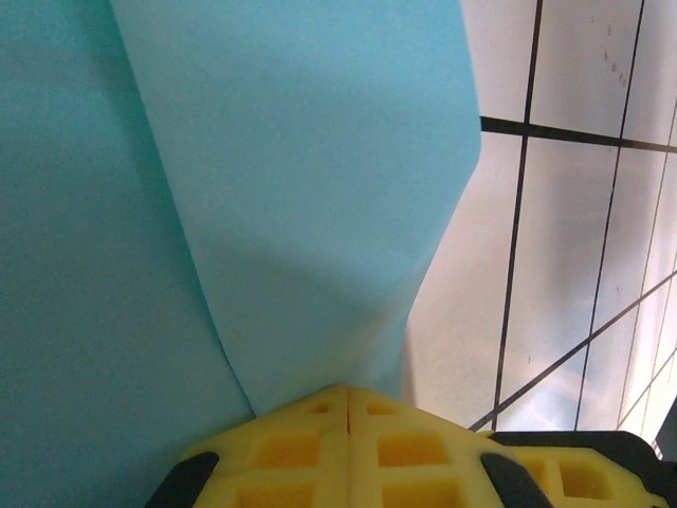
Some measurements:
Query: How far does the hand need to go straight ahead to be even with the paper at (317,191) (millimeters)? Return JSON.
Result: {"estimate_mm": 7}
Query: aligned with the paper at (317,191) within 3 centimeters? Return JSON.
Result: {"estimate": false}
